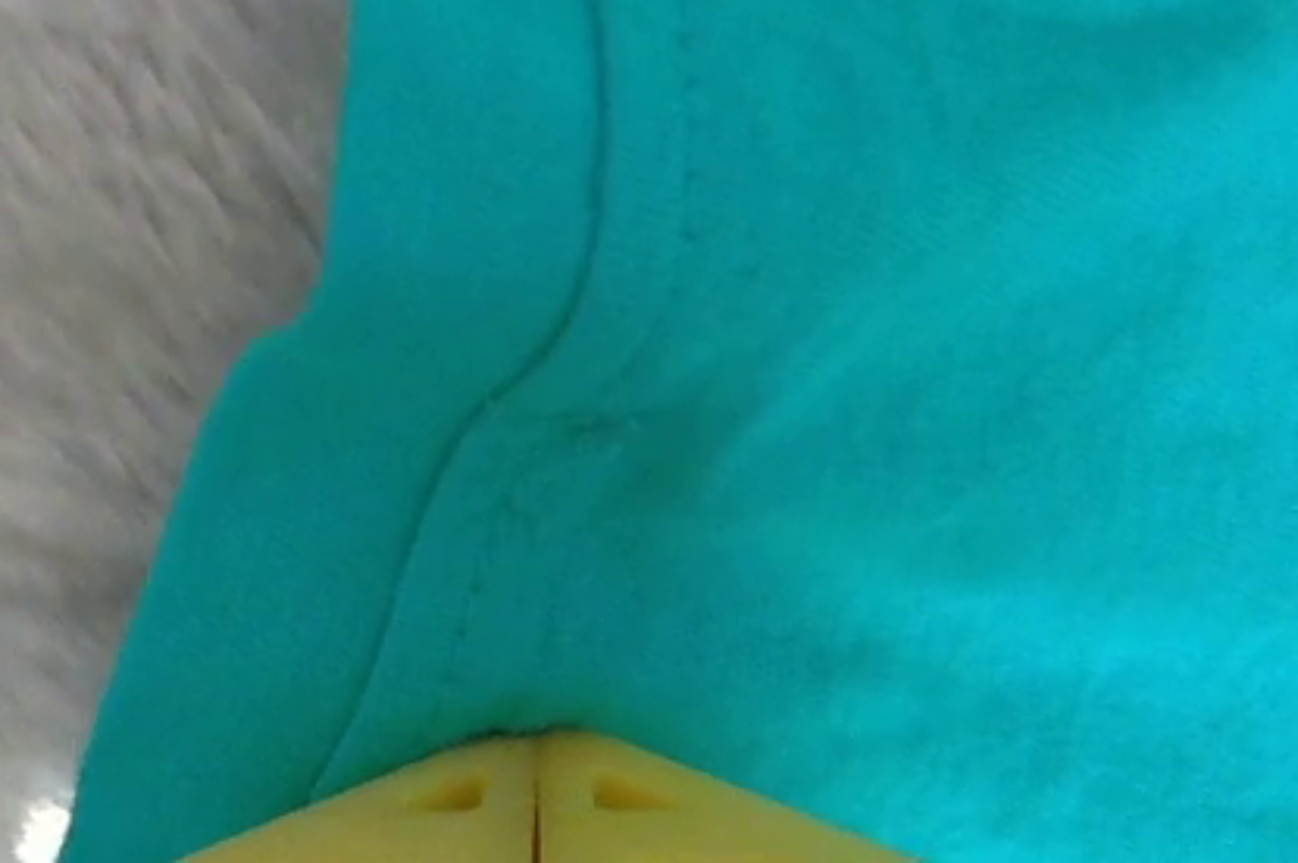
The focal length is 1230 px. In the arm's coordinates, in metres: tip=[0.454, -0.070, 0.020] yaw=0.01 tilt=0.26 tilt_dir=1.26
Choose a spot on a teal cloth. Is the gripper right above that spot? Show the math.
Teal cloth: pixel (889, 361)
Going straight down, the gripper lands at: (528, 789)
Gap right in the image: about 0.026 m
Gap up in the image: about 0.034 m
Image right, in the arm's axes = (cos(yaw), sin(yaw)) = (cos(0.01), sin(0.01)) = (1.000, 0.010)
Image up, in the arm's axes = (-sin(yaw), cos(yaw)) = (-0.010, 1.000)
Move = gap right * image right + gap up * image up = 0.026 * (1.000, 0.010) + 0.034 * (-0.010, 1.000) = (0.026, 0.034) m
New position = tip + move = (0.454, -0.070) + (0.026, 0.034) = (0.480, -0.036) m
Length of the move = sqrt(0.026^2 + 0.034^2) = 0.043 m
Lined up (within 0.02 m)? 0.043 >= 0.02, so no
